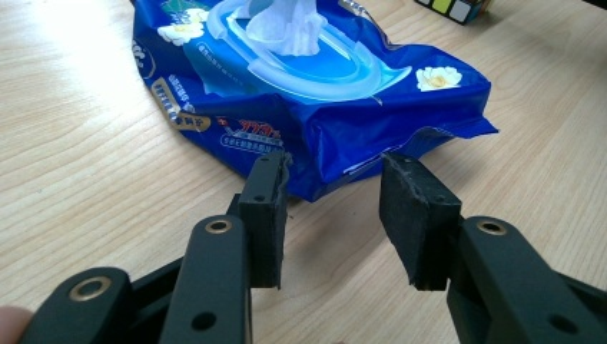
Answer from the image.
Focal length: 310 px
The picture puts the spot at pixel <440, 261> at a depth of 7.8 cm.
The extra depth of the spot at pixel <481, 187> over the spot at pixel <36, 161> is 2.2 cm.
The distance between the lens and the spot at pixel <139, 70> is 18.1 cm.
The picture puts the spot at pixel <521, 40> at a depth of 27.5 cm.
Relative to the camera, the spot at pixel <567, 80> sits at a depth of 24.3 cm.
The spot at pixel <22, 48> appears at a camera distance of 19.2 cm.
